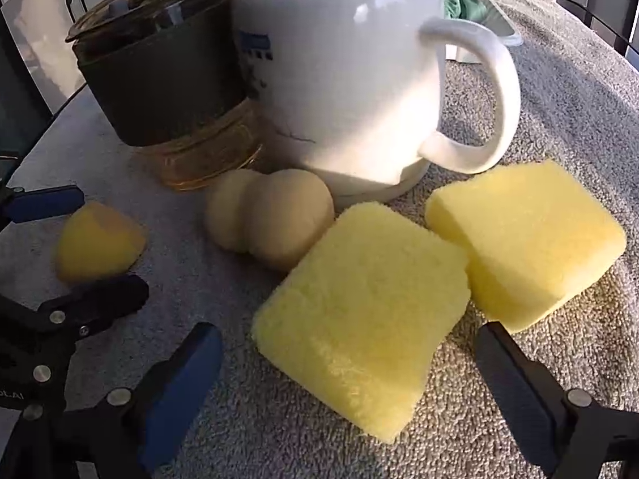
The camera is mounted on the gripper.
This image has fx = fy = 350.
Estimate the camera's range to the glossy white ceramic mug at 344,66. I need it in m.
0.104
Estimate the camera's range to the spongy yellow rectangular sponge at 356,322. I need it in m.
0.100
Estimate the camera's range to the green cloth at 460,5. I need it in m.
0.250
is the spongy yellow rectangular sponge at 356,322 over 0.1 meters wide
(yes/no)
no
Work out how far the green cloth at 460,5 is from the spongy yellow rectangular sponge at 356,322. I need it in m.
0.291
